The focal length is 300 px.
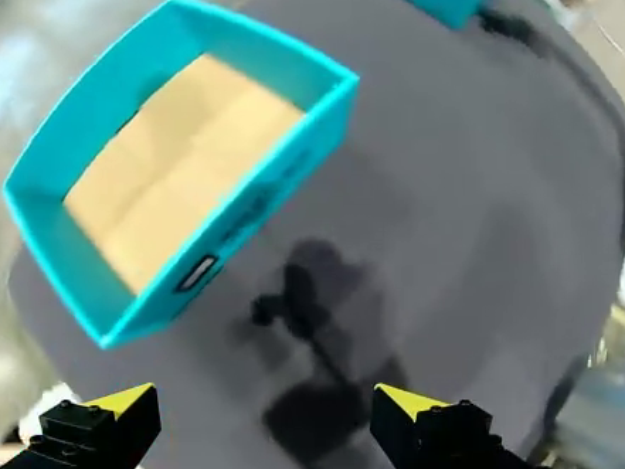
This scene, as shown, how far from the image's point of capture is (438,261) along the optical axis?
1.281ft

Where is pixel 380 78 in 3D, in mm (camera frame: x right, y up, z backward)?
(118, 255, -435)

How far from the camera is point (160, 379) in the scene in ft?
1.137

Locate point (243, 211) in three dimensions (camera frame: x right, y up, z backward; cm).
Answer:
(-6.9, 2.3, -29.4)

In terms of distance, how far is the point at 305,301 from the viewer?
374 mm

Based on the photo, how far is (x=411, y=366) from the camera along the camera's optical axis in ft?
1.200

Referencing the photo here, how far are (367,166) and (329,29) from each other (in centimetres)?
28.5

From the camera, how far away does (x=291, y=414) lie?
349 millimetres

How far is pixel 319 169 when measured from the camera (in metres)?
0.403

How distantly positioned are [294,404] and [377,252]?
0.754 feet

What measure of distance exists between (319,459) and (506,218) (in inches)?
18.12

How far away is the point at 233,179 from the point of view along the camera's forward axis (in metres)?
0.392

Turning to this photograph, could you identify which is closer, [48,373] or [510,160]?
[510,160]

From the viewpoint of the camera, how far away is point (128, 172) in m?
0.387

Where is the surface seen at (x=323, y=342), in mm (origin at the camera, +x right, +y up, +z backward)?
(17, -137, -367)

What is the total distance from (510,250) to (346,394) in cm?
33.3

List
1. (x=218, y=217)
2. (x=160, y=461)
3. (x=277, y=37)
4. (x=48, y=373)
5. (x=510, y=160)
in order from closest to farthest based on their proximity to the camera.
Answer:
(x=218, y=217)
(x=277, y=37)
(x=160, y=461)
(x=510, y=160)
(x=48, y=373)

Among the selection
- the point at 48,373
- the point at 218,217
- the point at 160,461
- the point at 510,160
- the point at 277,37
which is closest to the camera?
the point at 218,217

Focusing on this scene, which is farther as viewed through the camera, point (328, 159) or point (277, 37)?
point (328, 159)

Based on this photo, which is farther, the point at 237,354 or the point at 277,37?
the point at 237,354

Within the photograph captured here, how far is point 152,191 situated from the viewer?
0.385 m

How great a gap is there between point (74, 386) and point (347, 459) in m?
0.462

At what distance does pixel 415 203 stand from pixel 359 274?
0.129 metres
